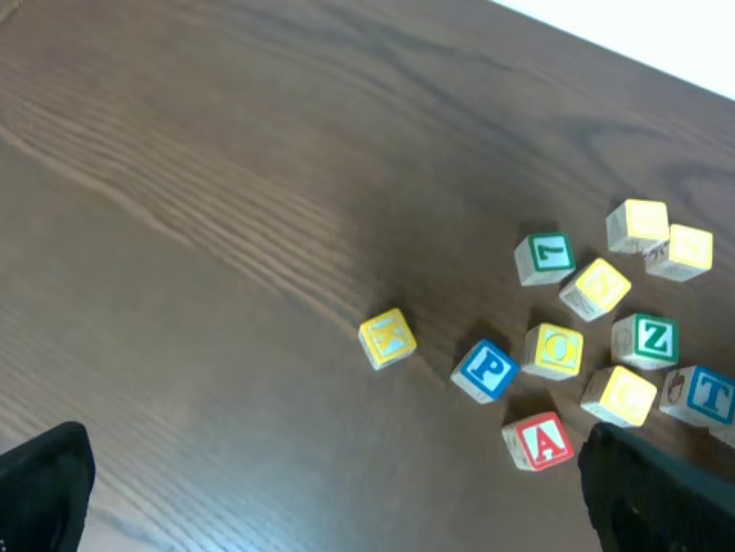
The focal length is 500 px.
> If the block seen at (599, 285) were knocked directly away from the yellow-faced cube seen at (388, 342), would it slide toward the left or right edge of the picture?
right
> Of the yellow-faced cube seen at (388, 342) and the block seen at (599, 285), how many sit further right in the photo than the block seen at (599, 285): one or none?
none
